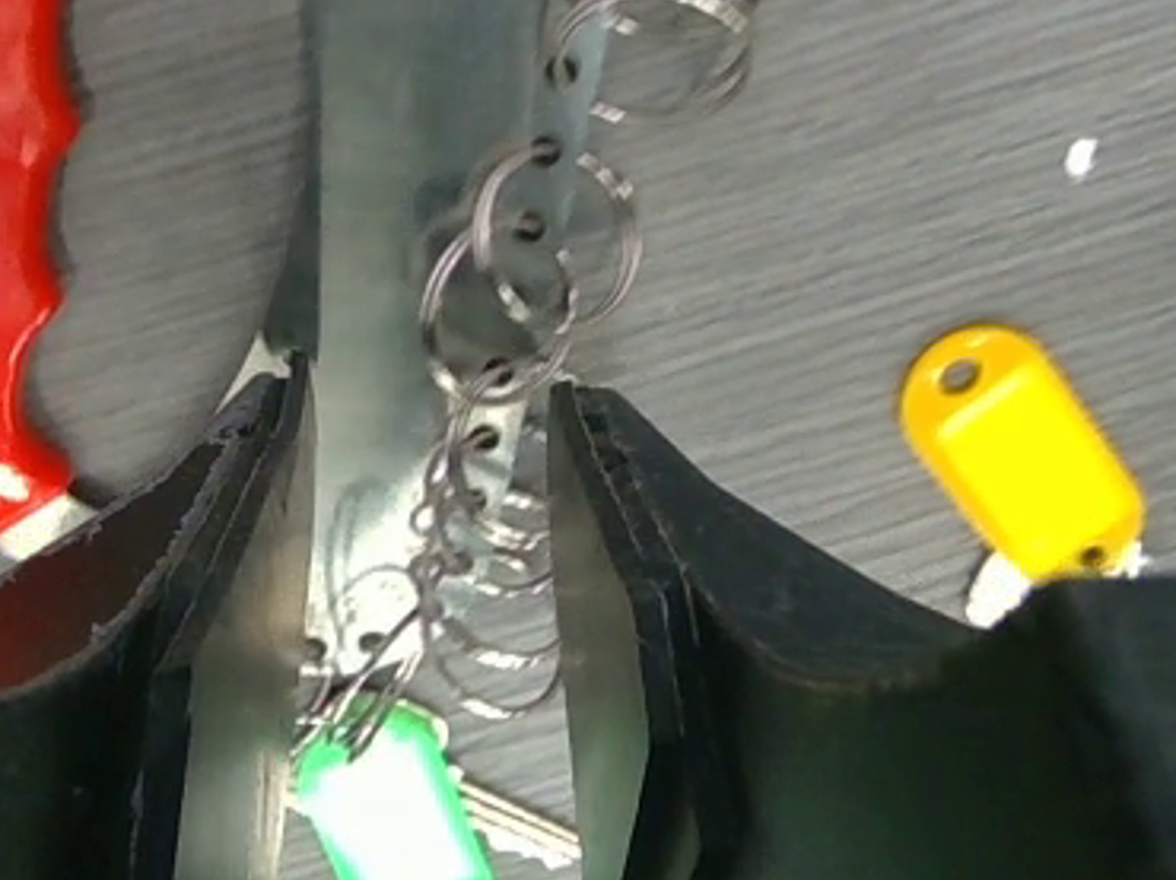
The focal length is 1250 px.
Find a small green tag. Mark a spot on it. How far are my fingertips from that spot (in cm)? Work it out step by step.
Where the fingertips would meet: at (435, 413), depth: about 14.9 cm
Small green tag: at (386, 811), depth: about 18.6 cm
Forward = object depth - fingertip depth = 18.6 - 14.9 = 3.7 cm
Right of the fingertips: about -0.8 cm
Down from the fingertips: about 6.4 cm
Straight-line distance = sqrt(forward^2 + right^2 + down^2) = sqrt(3.7^2 + (-0.8)^2 + 6.4^2) = 7.4 cm
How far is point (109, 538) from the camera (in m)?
0.095
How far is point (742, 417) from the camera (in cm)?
17.2
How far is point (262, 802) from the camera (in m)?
0.113
